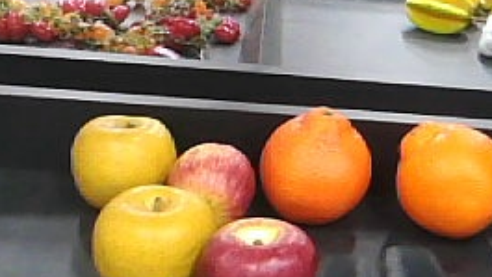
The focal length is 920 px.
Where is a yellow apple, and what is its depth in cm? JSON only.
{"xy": [123, 151], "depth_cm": 70.6}
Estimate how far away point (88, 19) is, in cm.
115.5
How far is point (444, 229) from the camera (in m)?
0.736
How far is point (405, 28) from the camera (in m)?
1.344
